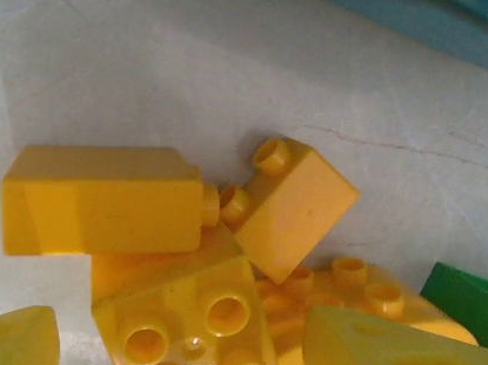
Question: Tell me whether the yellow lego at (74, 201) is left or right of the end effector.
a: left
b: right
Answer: a: left

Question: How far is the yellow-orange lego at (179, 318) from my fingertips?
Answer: 0.6 cm

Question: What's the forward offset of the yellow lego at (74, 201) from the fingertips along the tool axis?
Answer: 0.7 cm

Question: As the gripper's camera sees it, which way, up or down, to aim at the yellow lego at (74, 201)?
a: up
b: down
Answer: a: up

